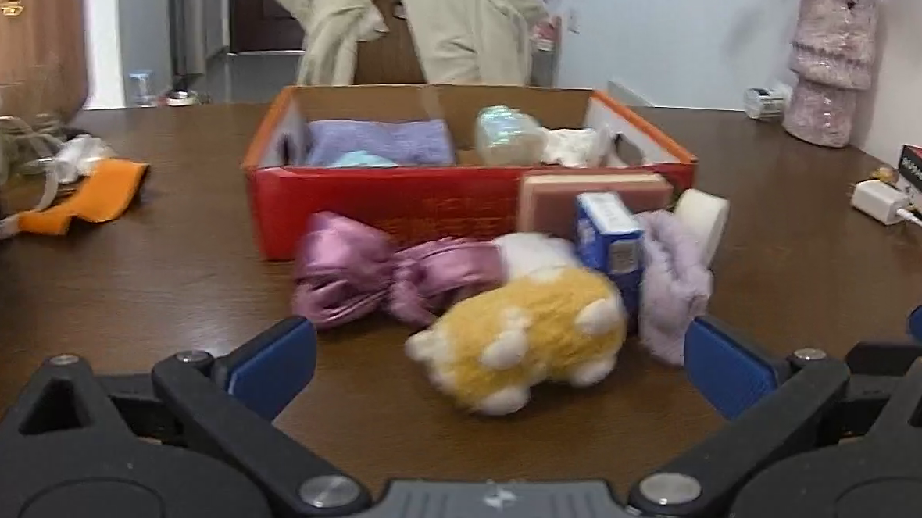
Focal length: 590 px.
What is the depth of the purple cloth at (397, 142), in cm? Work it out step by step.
True span ≈ 13.5 cm
Edges: (311, 143), (451, 142)
Span in pixels = √((451 − 311)² + (143 − 142)²) = 140 px
Distance from the camera = focal length × true span ÷ span in pixels = 590 × 13.5 ÷ 140 = 56.9 cm
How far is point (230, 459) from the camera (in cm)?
6.3
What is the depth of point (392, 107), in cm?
59.7
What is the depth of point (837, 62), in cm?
71.6
